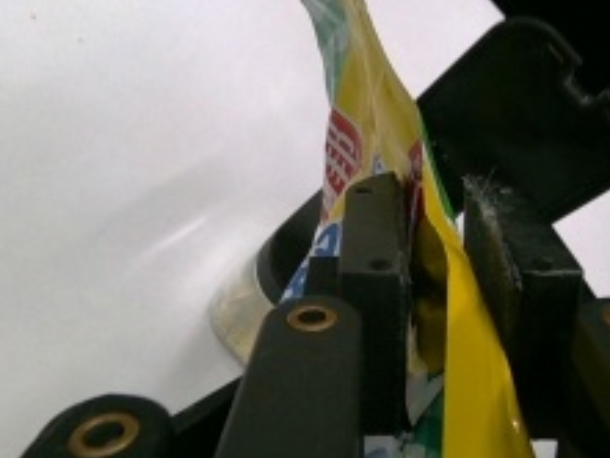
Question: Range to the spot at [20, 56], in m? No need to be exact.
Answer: ~0.29m

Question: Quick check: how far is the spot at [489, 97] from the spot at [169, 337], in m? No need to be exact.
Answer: ~0.17m

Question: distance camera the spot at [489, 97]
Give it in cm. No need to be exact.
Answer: ~22cm

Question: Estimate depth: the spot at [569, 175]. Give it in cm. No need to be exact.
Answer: ~21cm

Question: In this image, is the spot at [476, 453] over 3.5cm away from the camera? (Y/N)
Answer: Y

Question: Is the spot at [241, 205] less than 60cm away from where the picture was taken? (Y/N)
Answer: Y

